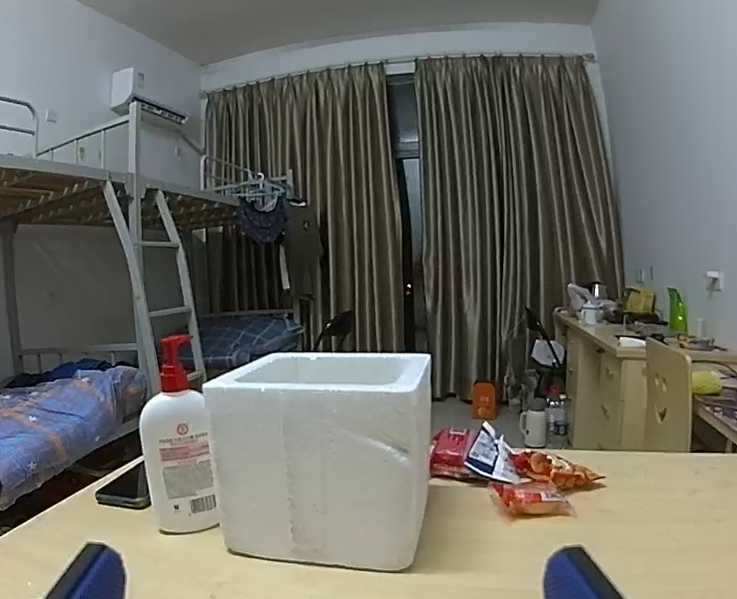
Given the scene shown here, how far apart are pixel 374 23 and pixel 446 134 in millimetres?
1122

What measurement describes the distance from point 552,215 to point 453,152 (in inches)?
34.00

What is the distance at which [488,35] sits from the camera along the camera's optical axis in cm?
363.1

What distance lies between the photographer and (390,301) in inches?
153.20

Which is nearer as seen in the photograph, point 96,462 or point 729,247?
point 729,247

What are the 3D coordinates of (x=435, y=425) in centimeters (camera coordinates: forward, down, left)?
(318.7, 80.1, -44.1)

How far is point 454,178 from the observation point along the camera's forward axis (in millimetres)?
3718

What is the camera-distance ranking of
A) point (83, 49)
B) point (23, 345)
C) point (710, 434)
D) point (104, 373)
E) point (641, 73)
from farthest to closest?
point (83, 49) → point (641, 73) → point (23, 345) → point (104, 373) → point (710, 434)

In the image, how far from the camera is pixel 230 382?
410 mm

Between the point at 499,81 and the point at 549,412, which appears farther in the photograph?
the point at 499,81

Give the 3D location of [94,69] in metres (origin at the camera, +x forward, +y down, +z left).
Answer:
(2.898, -1.701, 1.815)

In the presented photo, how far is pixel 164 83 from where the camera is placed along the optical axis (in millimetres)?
3686

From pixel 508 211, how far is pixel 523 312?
29.56 inches

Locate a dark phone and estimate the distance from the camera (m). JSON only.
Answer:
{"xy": [124, 489], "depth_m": 0.518}

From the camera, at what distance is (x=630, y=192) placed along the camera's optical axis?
3134 millimetres

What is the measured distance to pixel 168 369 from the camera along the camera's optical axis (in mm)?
447

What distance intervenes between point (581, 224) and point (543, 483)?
3430mm

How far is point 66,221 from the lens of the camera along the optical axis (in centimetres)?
254.0

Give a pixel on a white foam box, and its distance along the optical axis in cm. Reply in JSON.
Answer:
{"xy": [325, 456], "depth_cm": 37.6}
